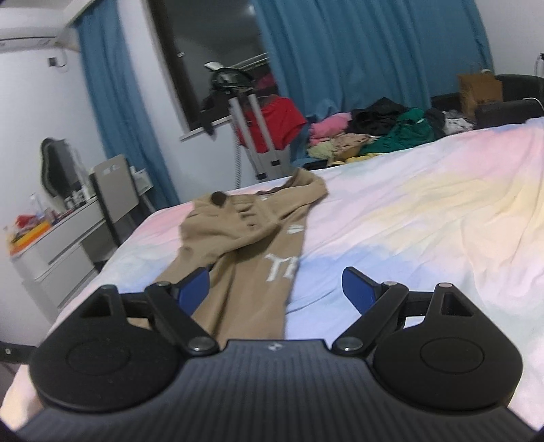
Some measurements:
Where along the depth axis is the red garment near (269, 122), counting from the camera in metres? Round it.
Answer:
about 1.3 m
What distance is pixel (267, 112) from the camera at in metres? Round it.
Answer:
about 1.3 m
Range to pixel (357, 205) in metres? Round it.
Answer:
about 0.4 m
